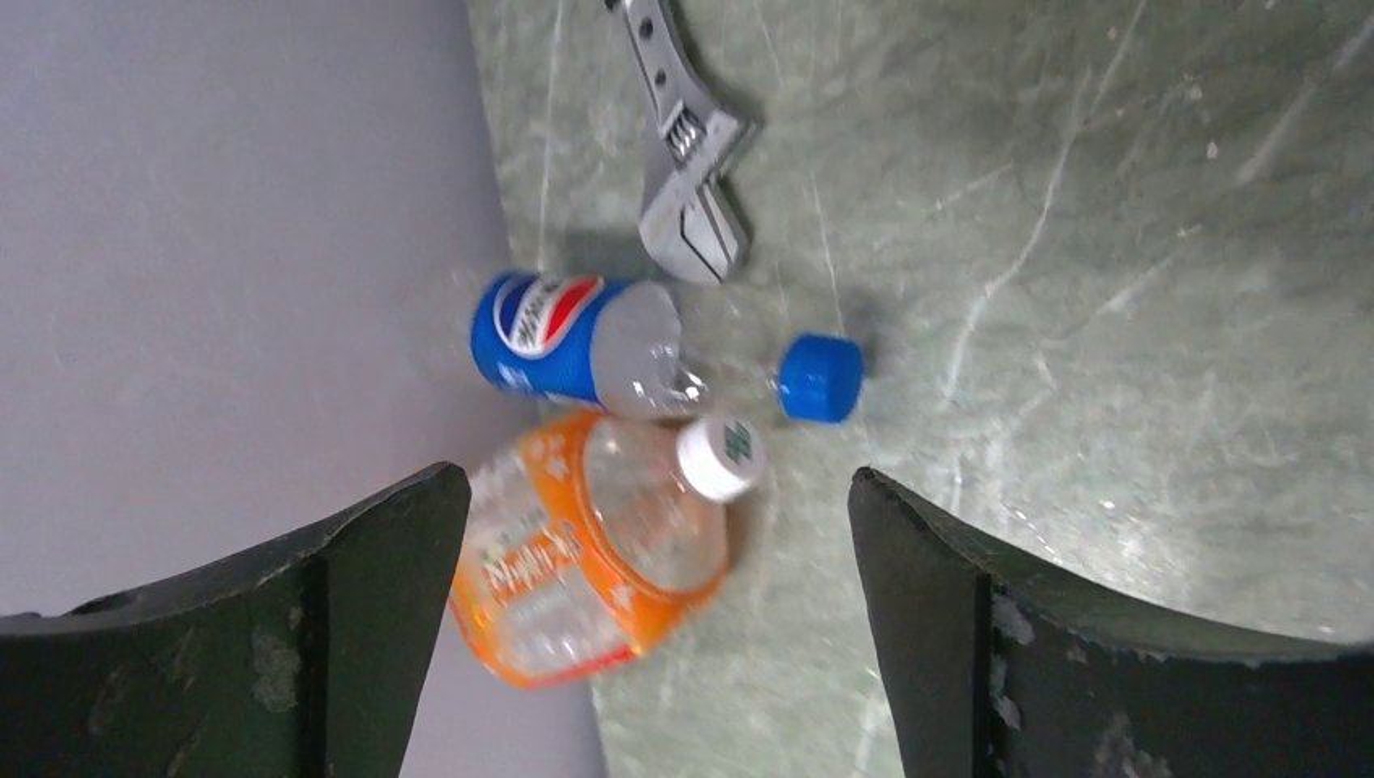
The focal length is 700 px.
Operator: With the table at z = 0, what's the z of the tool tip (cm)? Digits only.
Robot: 13.4
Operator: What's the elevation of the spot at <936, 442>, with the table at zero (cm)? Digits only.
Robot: 0.0
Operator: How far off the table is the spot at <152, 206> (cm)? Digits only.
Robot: 15.0
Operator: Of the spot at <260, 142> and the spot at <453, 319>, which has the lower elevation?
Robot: spot at <453, 319>
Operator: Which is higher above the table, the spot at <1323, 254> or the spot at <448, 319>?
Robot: spot at <448, 319>
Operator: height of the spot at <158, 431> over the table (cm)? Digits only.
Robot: 16.7
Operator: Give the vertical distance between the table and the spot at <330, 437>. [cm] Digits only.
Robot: 10.3
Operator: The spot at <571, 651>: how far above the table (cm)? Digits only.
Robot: 6.7
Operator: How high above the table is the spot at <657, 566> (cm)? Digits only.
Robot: 5.9
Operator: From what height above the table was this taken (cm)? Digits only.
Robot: 23.9
